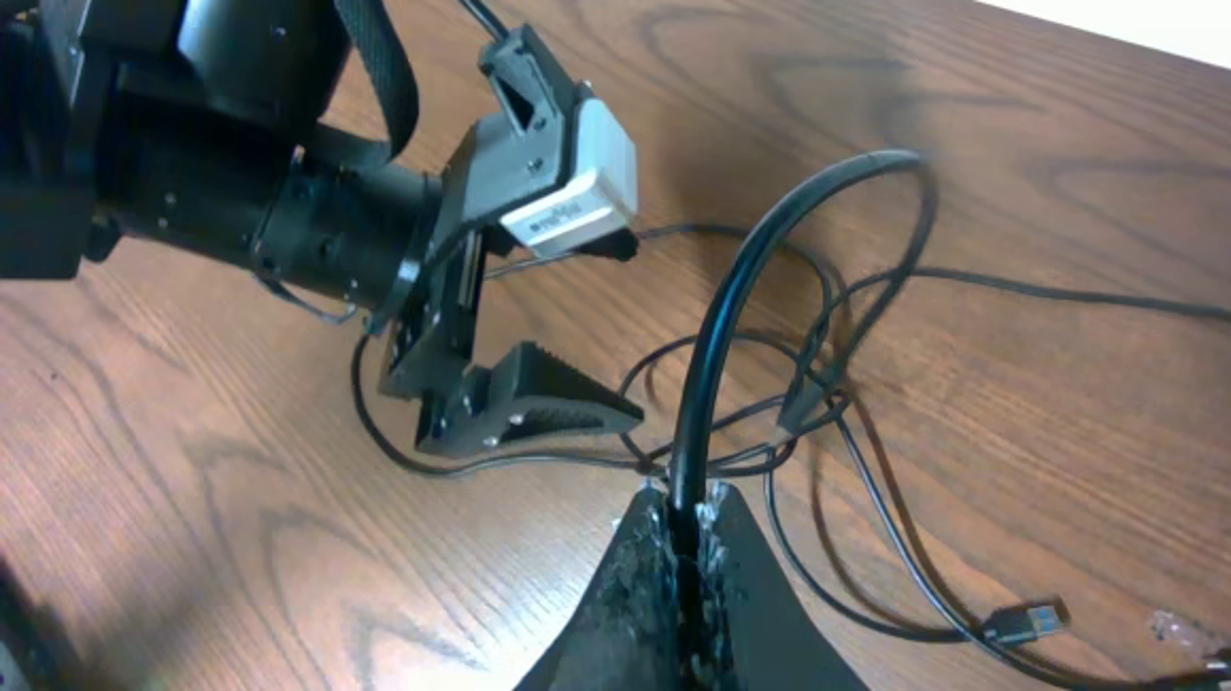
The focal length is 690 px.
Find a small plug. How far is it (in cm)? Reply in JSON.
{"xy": [1017, 626], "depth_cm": 33.6}
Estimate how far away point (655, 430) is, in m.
0.428
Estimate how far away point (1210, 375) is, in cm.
35.4
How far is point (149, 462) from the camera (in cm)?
53.6
